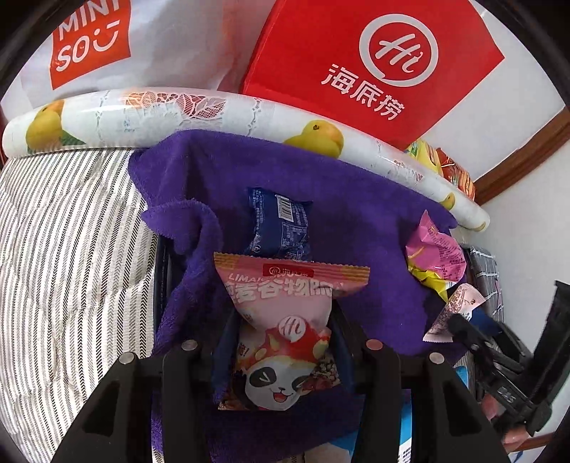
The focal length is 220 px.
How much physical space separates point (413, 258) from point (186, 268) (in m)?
0.212

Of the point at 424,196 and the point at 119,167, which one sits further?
the point at 424,196

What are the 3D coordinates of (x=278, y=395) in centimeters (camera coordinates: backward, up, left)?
(-8.0, -6.5, 0.1)

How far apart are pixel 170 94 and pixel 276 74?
0.099 meters

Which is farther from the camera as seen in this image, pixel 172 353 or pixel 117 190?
pixel 117 190

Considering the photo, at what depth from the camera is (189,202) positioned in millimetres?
110

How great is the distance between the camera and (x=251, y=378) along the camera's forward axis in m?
0.082

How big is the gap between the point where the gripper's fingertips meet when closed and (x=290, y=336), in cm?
4.4

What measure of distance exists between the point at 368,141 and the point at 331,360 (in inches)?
7.37

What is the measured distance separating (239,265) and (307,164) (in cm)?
10.9

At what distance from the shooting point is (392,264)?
0.204 meters

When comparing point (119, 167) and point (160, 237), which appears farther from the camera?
point (119, 167)

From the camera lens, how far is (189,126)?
12.9 centimetres

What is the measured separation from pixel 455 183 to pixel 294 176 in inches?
16.66

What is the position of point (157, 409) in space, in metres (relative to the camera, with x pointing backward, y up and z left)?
(-0.065, -0.072, 0.054)

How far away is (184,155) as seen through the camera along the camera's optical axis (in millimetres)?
121

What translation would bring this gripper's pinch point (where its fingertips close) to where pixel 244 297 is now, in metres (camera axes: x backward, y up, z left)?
(0.032, 0.011, 0.017)

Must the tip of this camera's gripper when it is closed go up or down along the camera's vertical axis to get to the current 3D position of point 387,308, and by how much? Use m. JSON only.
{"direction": "down", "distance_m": 0.022}

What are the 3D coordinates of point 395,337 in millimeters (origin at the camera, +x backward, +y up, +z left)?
(-173, -85, -107)

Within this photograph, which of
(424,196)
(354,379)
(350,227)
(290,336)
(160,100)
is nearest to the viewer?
(354,379)

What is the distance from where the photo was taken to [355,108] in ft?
0.618

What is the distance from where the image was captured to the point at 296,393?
0.265ft

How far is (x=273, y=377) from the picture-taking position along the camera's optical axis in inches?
3.19

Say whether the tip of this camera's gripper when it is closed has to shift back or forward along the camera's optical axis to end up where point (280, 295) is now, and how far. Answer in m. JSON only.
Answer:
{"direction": "back", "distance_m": 0.034}

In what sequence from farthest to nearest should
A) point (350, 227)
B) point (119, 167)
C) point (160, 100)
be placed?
point (350, 227), point (119, 167), point (160, 100)

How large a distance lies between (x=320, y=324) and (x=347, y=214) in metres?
0.138

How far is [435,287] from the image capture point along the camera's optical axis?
173mm
